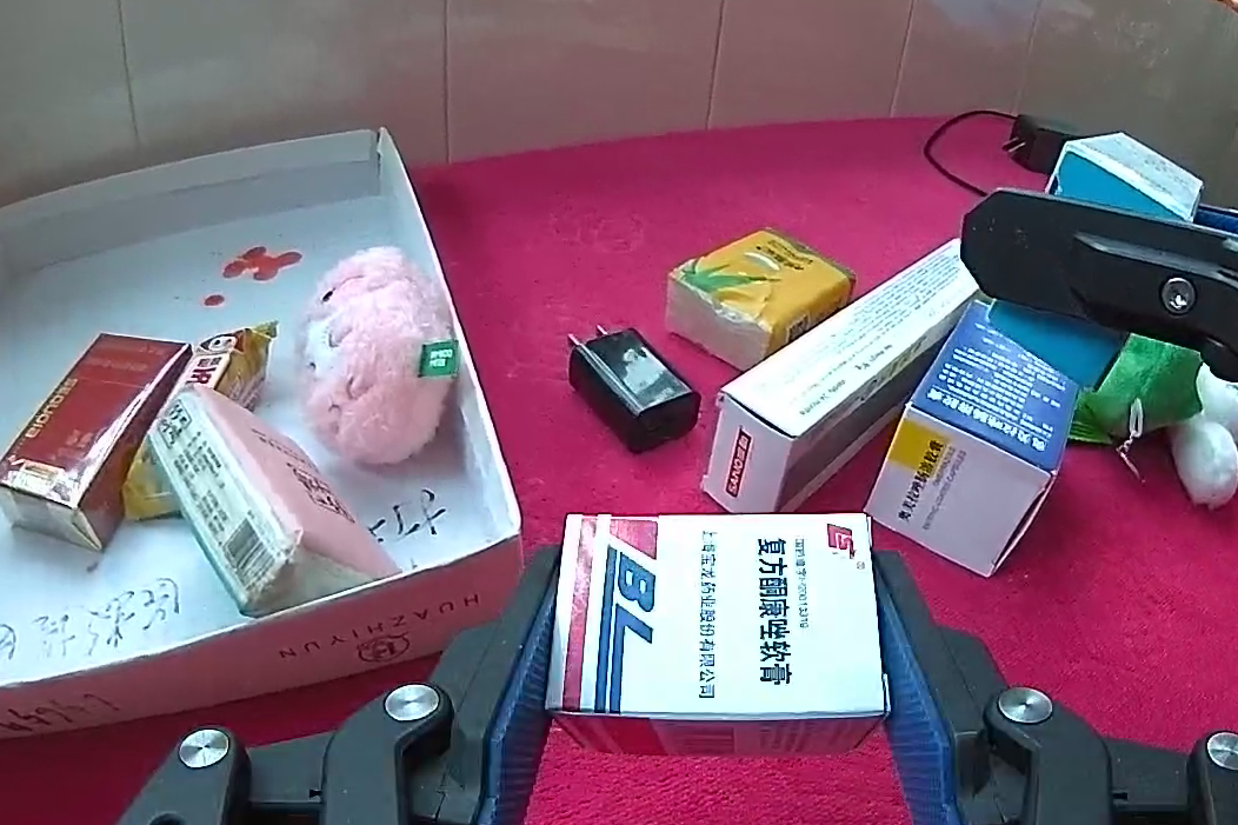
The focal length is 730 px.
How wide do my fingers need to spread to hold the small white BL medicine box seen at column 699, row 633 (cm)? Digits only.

4.7

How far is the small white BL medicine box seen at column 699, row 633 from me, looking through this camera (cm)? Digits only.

10.0

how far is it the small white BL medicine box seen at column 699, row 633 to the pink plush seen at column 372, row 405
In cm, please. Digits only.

14.2

